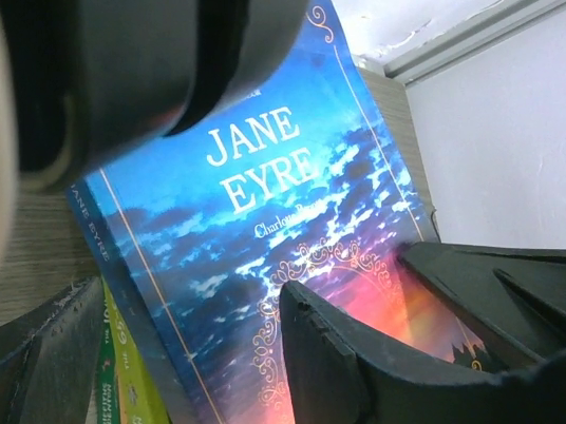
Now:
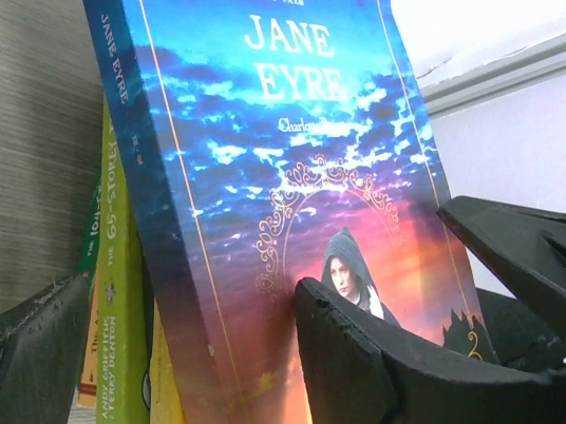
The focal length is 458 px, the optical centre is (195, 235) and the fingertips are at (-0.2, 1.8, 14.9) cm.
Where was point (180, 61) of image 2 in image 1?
[149, 214]
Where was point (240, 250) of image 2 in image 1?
[238, 374]
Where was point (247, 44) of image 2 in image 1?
[211, 165]
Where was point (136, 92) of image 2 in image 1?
[115, 256]
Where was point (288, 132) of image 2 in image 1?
[266, 236]
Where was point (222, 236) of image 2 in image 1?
[219, 369]
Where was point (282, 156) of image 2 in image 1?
[264, 263]
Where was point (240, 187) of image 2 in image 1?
[228, 313]
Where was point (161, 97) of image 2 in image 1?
[138, 258]
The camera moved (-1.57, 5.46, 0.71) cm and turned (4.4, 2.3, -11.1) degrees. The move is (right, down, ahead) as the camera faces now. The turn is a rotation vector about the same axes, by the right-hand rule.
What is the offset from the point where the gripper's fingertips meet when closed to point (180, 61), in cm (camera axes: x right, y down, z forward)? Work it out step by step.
In image 1: (149, 214)
Lens distortion: small
With the camera's turn undone = (149, 214) rotated by (-4.4, -2.3, 11.1) degrees = (132, 239)
Parallax in y = 239 - 61 = 178 px
Pixels from centre = 239 - 235 = 4 px
Depth = (focal length × move down - pixels from centre × move ahead) / parallax = (458 × 5.46 - 4 × 0.71) / 178 = (2500.68 - 2.84) / 178 = 2497.84 / 178 = 14.0 cm
Right of the camera = (x - centre x) × depth / focal length = (180 - 195) × 14.0 / 458 = -0.5 cm
Down from the camera = (y - centre y) × depth / focal length = (61 - 235) × 14.0 / 458 = -5.3 cm
From the fingertips = (right, down, depth) - fingertips = (-0.5, -5.3, 14.0) - (-0.2, 1.8, 14.9) = (-0.3, -7.1, -0.9) cm
Between the fingers? no
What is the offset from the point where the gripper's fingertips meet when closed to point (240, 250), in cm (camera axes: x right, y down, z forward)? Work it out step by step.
In image 1: (238, 374)
Lens distortion: small
With the camera's turn undone = (238, 374) rotated by (-4.4, -2.3, 11.1) degrees = (189, 417)
Parallax in y = 417 - 250 = 167 px
Pixels from centre = 417 - 235 = 182 px
Depth = (focal length × move down - pixels from centre × move ahead) / parallax = (458 × 5.46 - 182 × 0.71) / 167 = (2500.68 - 129.22) / 167 = 2371.46 / 167 = 14.2 cm
Right of the camera = (x - centre x) × depth / focal length = (240 - 195) × 14.2 / 458 = 1.4 cm
Down from the camera = (y - centre y) × depth / focal length = (250 - 235) × 14.2 / 458 = 0.5 cm
From the fingertips = (right, down, depth) - fingertips = (1.4, 0.5, 14.2) - (-0.2, 1.8, 14.9) = (1.6, -1.3, -0.7) cm
Between the fingers? maybe
